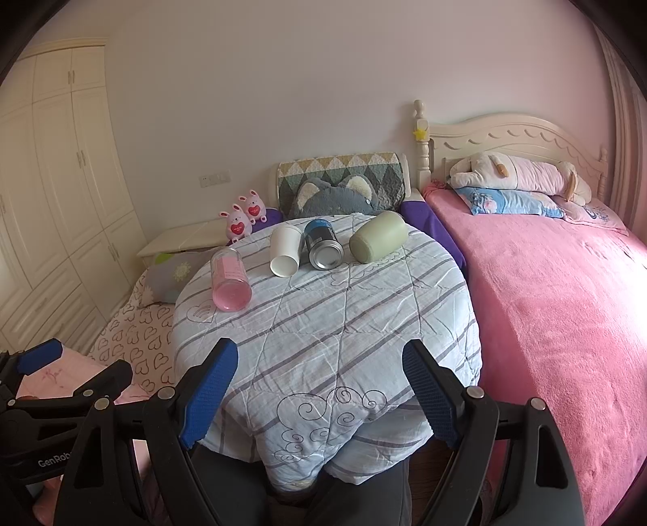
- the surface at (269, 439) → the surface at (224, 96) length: 166.0 cm.
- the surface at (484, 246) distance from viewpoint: 71.4 cm.
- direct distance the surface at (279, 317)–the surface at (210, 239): 118.9 cm.
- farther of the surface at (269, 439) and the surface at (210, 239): The surface at (210, 239).
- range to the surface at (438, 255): 45.0 cm.
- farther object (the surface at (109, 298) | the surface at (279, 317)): The surface at (109, 298).
